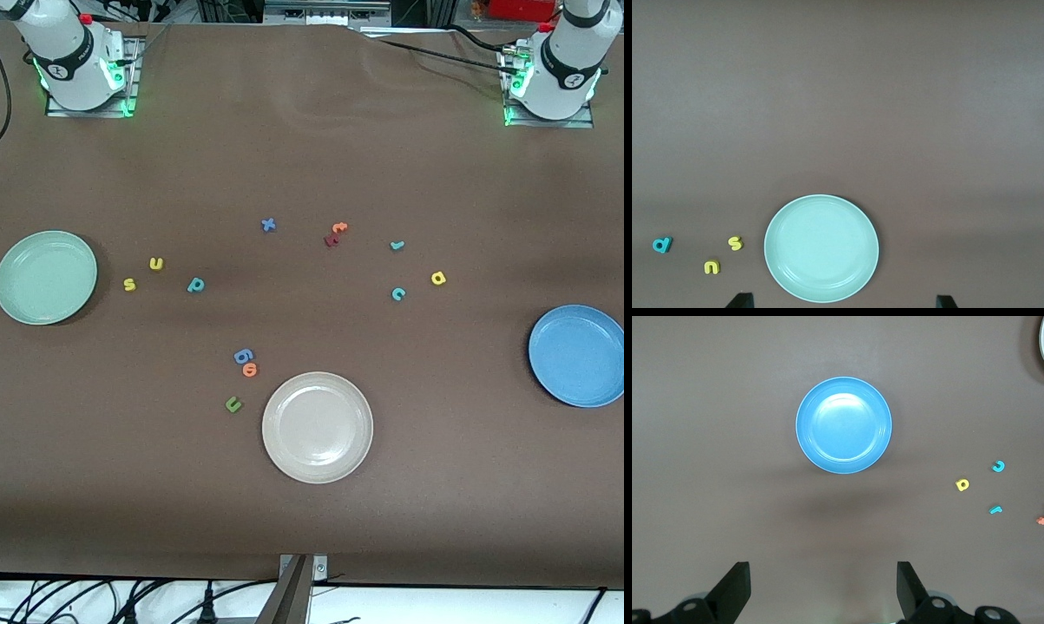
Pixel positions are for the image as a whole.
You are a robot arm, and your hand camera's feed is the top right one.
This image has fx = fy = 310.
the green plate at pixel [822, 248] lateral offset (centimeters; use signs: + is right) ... -6.7
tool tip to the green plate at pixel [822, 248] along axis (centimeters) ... 38.3
